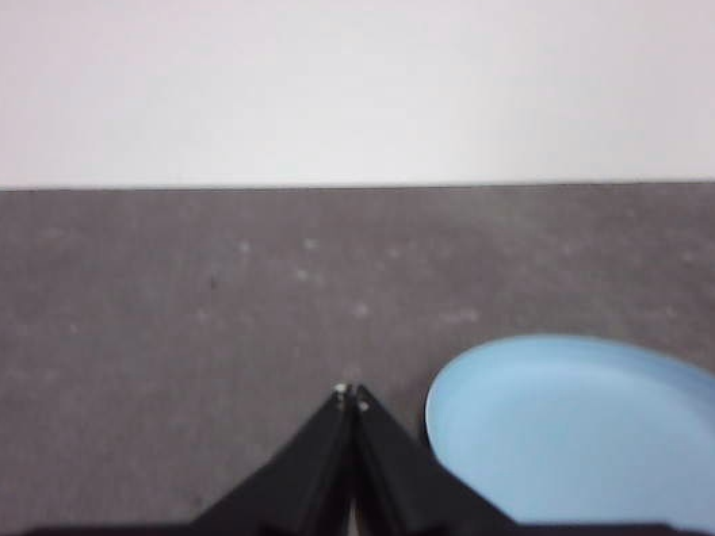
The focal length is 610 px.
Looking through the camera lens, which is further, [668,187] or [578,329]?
[668,187]

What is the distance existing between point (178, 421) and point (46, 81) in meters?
0.517

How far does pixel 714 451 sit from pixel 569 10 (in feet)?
1.962

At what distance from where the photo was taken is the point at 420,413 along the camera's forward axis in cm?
37.5

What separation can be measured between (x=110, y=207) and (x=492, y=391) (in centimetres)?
49.3

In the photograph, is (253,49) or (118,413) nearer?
(118,413)

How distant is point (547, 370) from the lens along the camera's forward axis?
0.408m

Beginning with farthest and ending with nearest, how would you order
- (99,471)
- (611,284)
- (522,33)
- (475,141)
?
(475,141), (522,33), (611,284), (99,471)

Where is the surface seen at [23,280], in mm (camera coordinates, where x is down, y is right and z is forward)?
(11, -277, 511)

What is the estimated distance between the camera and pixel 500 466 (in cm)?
33.1

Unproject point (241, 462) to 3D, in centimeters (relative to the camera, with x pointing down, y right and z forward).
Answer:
(10.4, -6.2, 32.7)

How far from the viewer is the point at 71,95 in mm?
708

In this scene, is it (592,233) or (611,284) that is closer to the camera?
(611,284)

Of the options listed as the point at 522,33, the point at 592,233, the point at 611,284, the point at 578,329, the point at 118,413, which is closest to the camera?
the point at 118,413

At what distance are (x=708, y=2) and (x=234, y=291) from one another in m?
0.713

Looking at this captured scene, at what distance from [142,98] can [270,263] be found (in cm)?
29.9

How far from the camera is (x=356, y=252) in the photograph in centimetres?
60.7

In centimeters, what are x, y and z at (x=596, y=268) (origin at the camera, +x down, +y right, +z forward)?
(0.1, 23.0, 59.7)

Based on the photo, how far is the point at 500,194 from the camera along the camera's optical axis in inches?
31.65

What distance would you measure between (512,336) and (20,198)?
1.869 ft

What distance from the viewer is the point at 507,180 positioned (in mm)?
858

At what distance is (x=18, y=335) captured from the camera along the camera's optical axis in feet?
1.421

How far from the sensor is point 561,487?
12.51 inches
